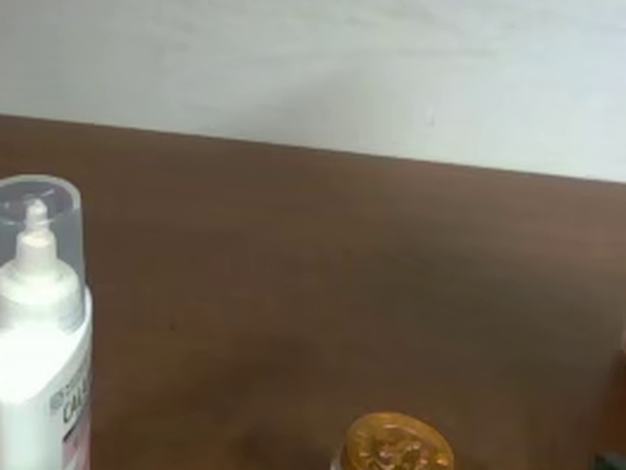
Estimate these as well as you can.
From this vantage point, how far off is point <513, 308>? about 47.1 cm
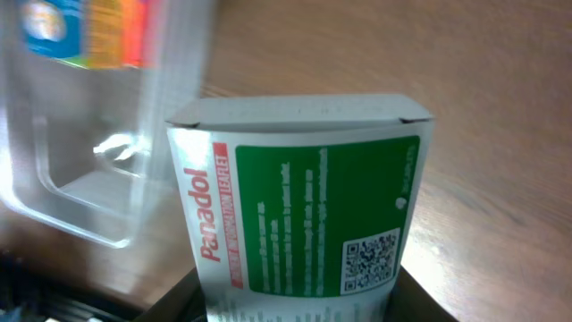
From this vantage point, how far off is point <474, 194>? about 29.4 cm
